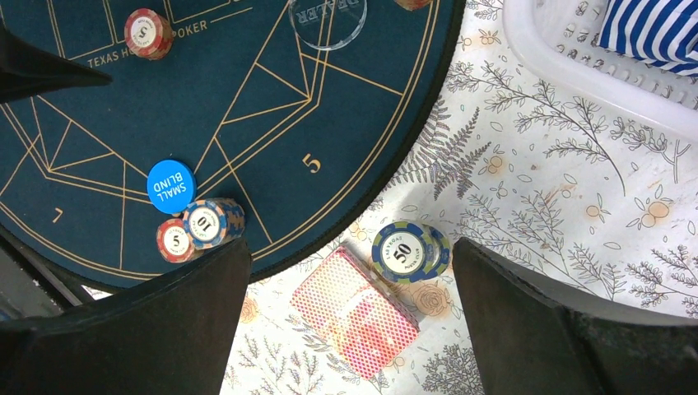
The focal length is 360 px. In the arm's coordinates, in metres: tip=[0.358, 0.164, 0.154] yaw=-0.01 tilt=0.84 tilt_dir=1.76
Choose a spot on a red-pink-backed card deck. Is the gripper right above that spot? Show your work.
Red-pink-backed card deck: pixel (355, 311)
Going straight down, the gripper lands at: (392, 213)
Gap right in the image ≈ -0.026 m
Gap up in the image ≈ -0.078 m
Image right, in the arm's axes = (cos(yaw), sin(yaw)) = (cos(-0.01), sin(-0.01)) = (1.000, -0.010)
Image up, in the arm's axes = (-sin(yaw), cos(yaw)) = (0.010, 1.000)
Move = gap right * image right + gap up * image up = -0.026 * (1.000, -0.010) + (-0.078) * (0.010, 1.000) = (-0.027, -0.078) m
Target = tip + move = (0.358, 0.164) + (-0.027, -0.078) = (0.331, 0.086) m
Length of the move = sqrt((-0.027)^2 + (-0.078)^2) = 0.083 m
Lined up (within 0.02 m)? 0.083 >= 0.02, so no
